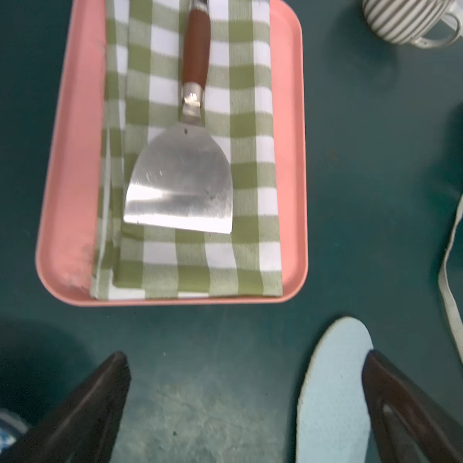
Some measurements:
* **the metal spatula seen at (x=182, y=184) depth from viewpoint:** 8.3 inches
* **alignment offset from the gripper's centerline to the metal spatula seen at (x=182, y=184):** left: 2.0 inches, up: 0.8 inches
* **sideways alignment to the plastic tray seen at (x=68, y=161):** left: 5.5 inches
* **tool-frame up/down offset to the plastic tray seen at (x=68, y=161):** up: 1.5 inches
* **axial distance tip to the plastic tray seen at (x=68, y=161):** 5.6 inches
